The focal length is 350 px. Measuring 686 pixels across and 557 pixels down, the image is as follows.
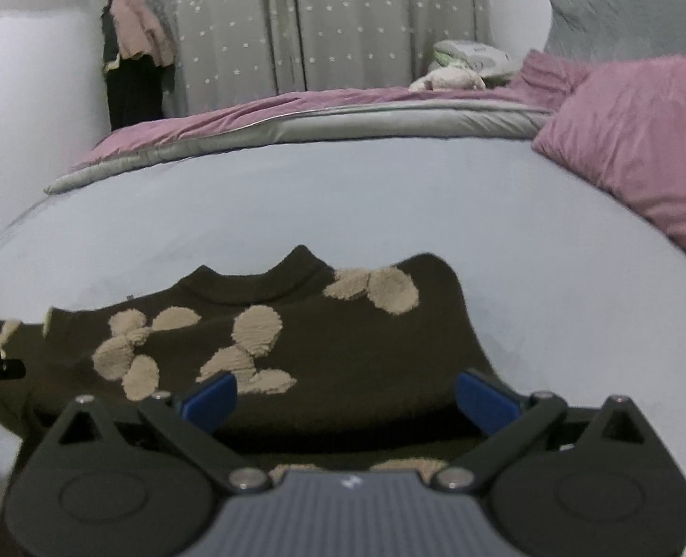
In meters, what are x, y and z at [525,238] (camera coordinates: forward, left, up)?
(0.384, -0.221, 0.050)

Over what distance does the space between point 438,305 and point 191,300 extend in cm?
23.0

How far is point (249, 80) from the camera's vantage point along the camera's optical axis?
1.986m

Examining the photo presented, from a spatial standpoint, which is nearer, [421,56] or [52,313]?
[52,313]

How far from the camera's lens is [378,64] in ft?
6.333

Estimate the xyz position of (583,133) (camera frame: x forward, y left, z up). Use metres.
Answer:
(0.529, -0.471, 0.291)

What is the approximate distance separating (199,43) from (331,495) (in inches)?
102.98

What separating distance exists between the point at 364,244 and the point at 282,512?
37.2 centimetres

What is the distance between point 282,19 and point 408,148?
70.13 inches

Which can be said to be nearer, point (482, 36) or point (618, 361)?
point (618, 361)

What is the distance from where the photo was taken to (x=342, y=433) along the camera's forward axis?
0.177m

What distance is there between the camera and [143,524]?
0.038m

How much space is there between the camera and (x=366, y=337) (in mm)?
250

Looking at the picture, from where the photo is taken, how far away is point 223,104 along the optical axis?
81.77 inches

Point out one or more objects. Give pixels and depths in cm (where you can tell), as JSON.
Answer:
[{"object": "grey star-patterned curtain", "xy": [320, 28], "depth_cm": 180.5}, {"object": "mauve pillow", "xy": [642, 146]}]

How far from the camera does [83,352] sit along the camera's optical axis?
0.868 feet

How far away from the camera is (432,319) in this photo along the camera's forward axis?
255 mm

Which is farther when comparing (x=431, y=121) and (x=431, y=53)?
(x=431, y=53)
